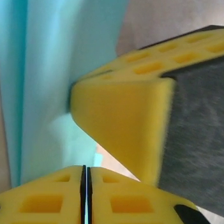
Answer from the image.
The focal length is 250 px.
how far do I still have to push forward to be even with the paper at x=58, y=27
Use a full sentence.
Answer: Along the gripper's pointing direction, the paper at x=58, y=27 lies ahead of the fingertips by 0.015 m.
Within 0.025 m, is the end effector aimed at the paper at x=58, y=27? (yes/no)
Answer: no
